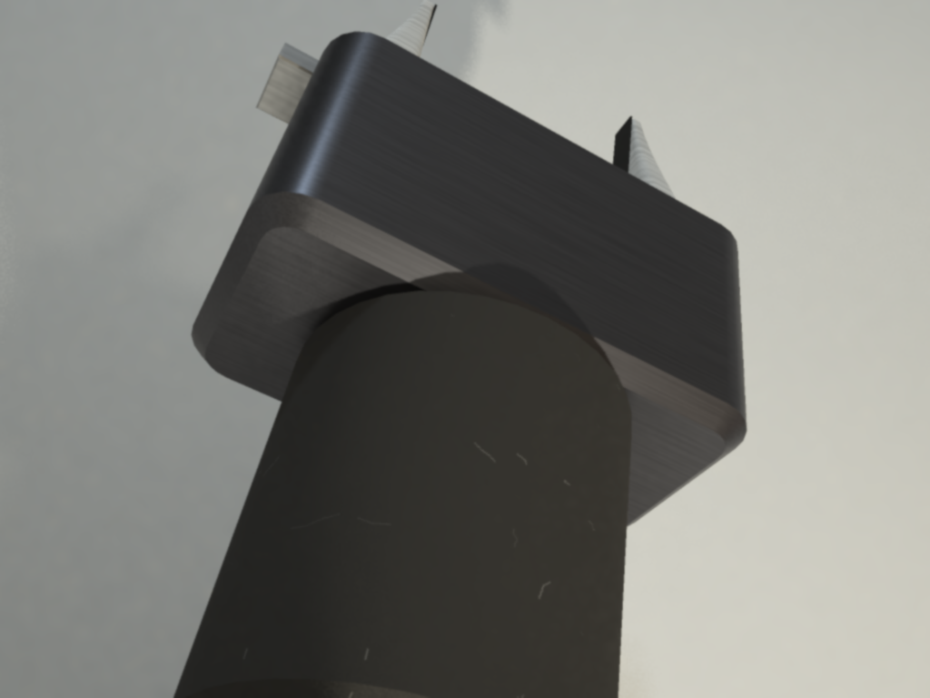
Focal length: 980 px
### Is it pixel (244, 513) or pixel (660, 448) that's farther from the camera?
pixel (660, 448)

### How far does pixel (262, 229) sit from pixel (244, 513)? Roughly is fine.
roughly 5 centimetres

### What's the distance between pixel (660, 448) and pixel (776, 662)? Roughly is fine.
roughly 15 centimetres

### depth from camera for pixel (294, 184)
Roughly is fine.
roughly 17 centimetres

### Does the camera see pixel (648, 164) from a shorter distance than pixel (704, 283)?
nope

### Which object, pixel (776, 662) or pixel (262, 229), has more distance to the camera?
pixel (776, 662)

